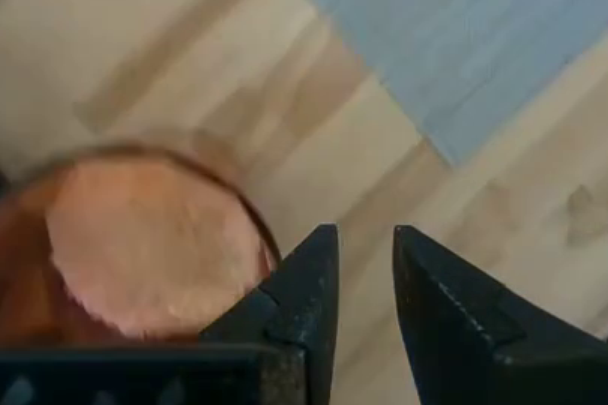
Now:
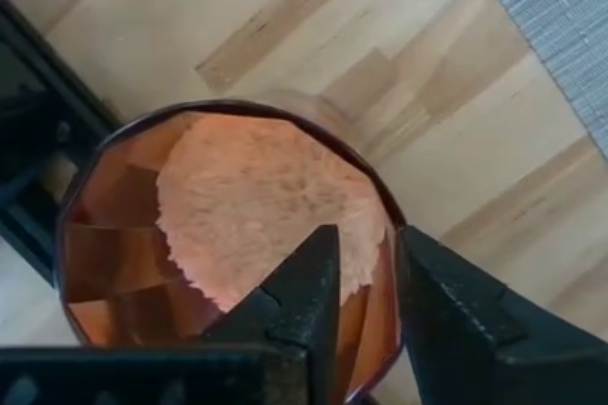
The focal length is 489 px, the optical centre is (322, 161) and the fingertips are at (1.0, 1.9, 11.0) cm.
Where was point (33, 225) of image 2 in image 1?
out of view
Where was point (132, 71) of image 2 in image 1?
[7, 121]
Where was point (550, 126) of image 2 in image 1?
[393, 136]
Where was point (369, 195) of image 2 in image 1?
[241, 215]
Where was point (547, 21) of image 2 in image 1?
[381, 49]
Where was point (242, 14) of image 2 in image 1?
[112, 61]
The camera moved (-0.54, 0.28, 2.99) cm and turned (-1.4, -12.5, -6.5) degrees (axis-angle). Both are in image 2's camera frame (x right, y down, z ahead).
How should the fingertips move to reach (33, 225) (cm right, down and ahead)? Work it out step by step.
Match in image 1: out of view, so can't triangulate
Depth by eye ≈ 21.9 cm
Right of the camera ≈ -13.1 cm
Down from the camera ≈ 2.9 cm
From the fingertips = (right, down, depth) - fingertips = (-13.1, 2.9, 21.9) - (1.0, 1.9, 11.0) = (-14.1, 1.0, 10.9) cm
Is that point where the fingertips would close? no
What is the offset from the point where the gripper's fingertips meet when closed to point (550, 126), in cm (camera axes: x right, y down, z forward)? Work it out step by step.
Match in image 1: (393, 136)
Lens distortion: small
Corrected for the turn = (393, 136) rotated by (1.4, 12.5, 6.5) degrees = (511, 137)
Shift in x = 511 - 550 = -39 px
Pixels from centre = 511 - 322 = 189 px
Depth = (focal length × move right - pixels from centre × move ahead) / shift = (489 × (-0.54) - 189 × 2.99) / (-39) = (-264.06 - 565.11) / (-39) = -829.17 / (-39) = 21.3 cm
Right of the camera = (x - centre x) × depth / focal length = (550 - 322) × 21.3 / 489 = 9.9 cm
Down from the camera = (y - centre y) × depth / focal length = (126 - 161) × 21.3 / 489 = -1.5 cm
From the fingertips = (right, down, depth) - fingertips = (9.9, -1.5, 21.3) - (1.0, 1.9, 11.0) = (8.9, -3.4, 10.3) cm
Is that point where the fingertips would close? no
